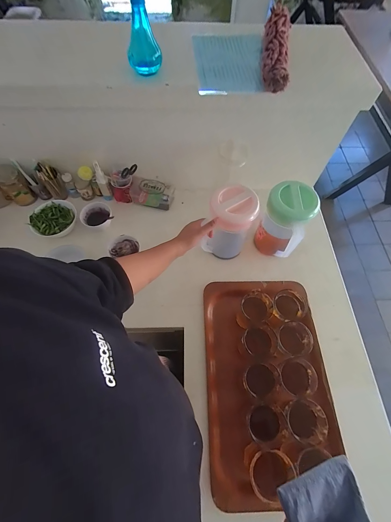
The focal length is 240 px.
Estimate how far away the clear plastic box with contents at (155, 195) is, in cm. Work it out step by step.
Endpoints: (129, 188), (173, 199)
Real size ~ 16.3 cm
Apparent size = sqrt((173 - 129)**2 + (199 - 188)**2) = 45 px
Depth = focal length * real size / apparent size = 240 * 16.3 / 45 = 86.9 cm
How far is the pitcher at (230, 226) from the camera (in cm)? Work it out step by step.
Endpoints: (245, 186), (213, 255)
Real size ~ 22.1 cm
Apparent size = sqrt((245 - 213)**2 + (255 - 186)**2) = 76 px
Depth = focal length * real size / apparent size = 240 * 22.1 / 76 = 69.8 cm
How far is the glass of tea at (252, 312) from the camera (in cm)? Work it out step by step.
Endpoints: (255, 290), (255, 325)
Real size ~ 9.5 cm
Apparent size = 325 - 290 = 35 px
Depth = focal length * real size / apparent size = 240 * 9.5 / 35 = 65.1 cm
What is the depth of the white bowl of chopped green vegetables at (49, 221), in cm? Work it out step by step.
Endpoints: (28, 219), (76, 218)
Real size ~ 16.2 cm
Apparent size = sqrt((76 - 28)**2 + (219 - 218)**2) = 48 px
Depth = focal length * real size / apparent size = 240 * 16.2 / 48 = 81.0 cm
